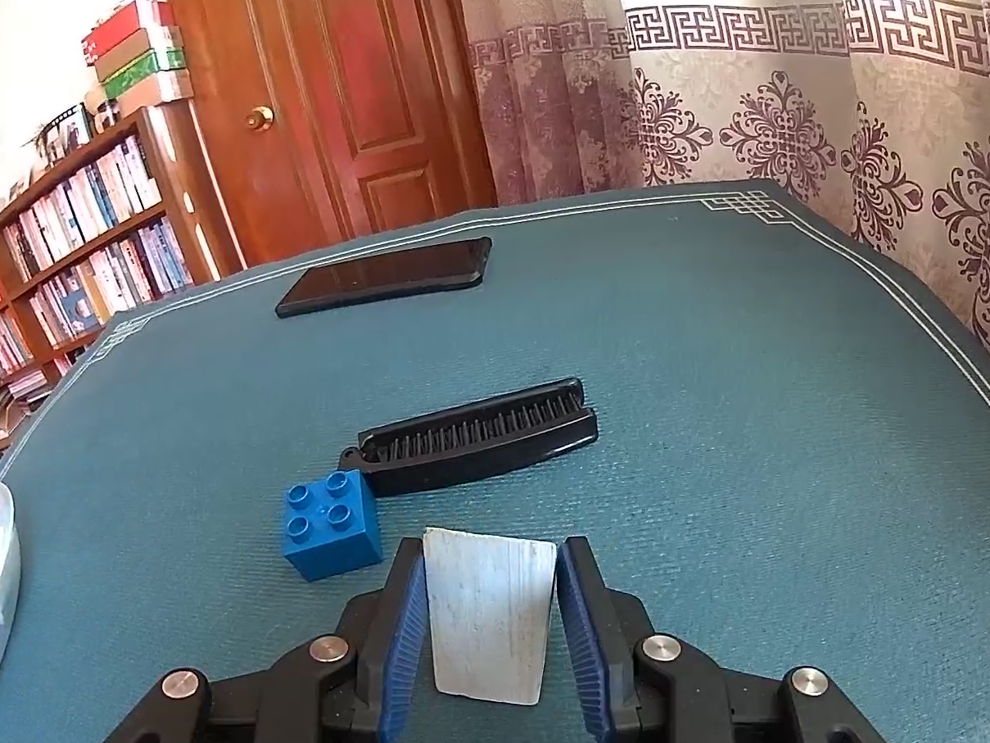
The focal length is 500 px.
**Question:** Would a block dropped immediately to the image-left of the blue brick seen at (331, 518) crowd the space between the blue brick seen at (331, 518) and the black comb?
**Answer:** No

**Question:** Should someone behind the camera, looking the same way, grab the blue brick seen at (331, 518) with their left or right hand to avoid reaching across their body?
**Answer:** Left

